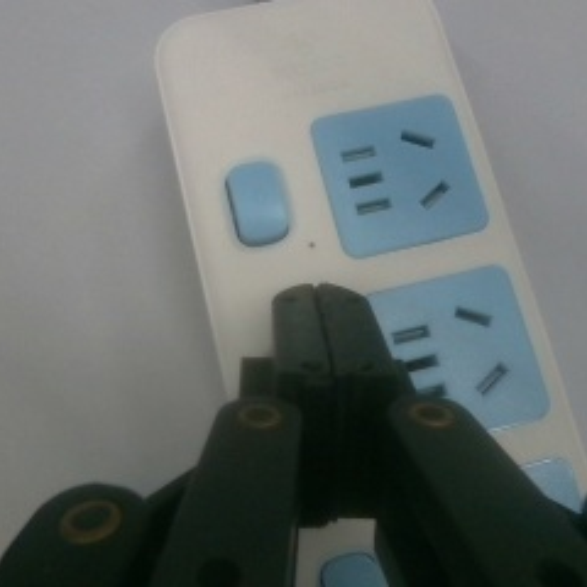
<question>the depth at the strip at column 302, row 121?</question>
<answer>120 mm.</answer>
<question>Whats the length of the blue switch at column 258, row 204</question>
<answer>19 mm.</answer>
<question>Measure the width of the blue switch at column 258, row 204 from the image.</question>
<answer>13 mm.</answer>
